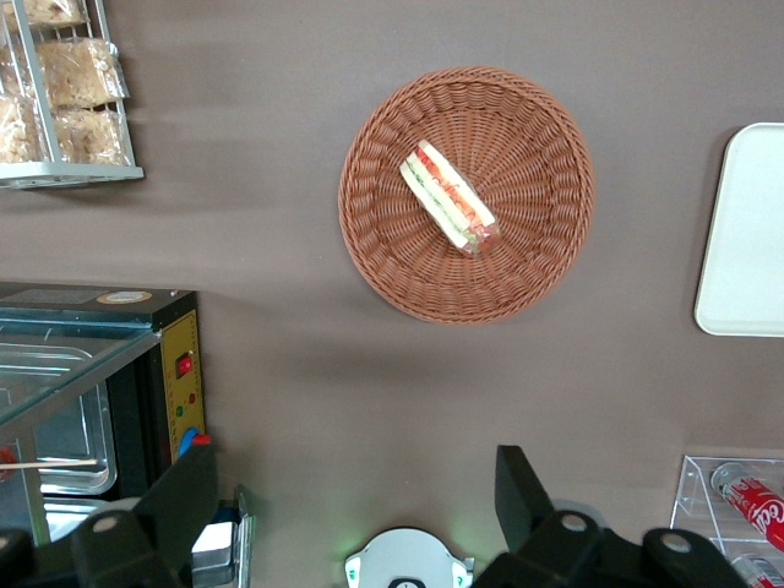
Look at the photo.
<question>If we only count the gripper's forward direction, how far is the sandwich from the fingertips (cm)? Leave out the unit.</question>
<answer>37</answer>
<question>how much to move the arm left or right and up or down so it lines up with the sandwich
(Unit: cm) Leave out the unit. Positive means right and up.</question>
<answer>(7, 10)</answer>
